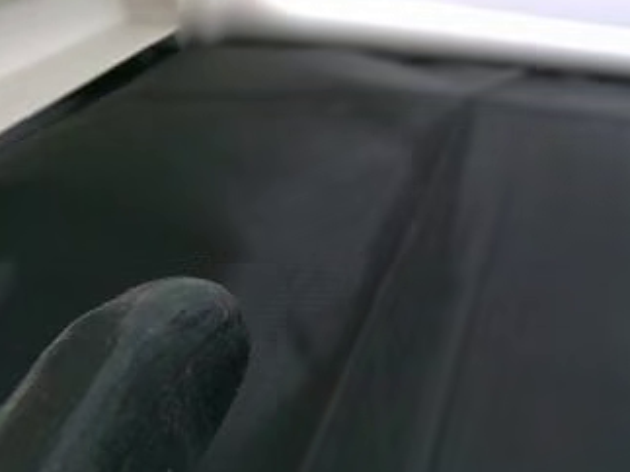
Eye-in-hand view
I need to know: is pixel (176, 467) over 3.7 cm from the camera? Reply YES or NO.
Answer: YES
Tell me how far into the scene the back leg seen at (500, 36) sits, measured from the camera.
Answer: 52.1 cm
Between pixel (552, 254) and pixel (437, 137), which is at greater depth?
Answer: Pixel (437, 137)
Looking at this photo, is pixel (453, 28) farther from the camera than pixel (369, 244)? Reply YES or NO.
Answer: YES
Work out whether pixel (582, 404) or pixel (605, 272) is the more distant one.
Answer: Pixel (605, 272)
Could you work out the distance between pixel (453, 28) and the back leg seen at (500, 36)?
Answer: 3.2 cm
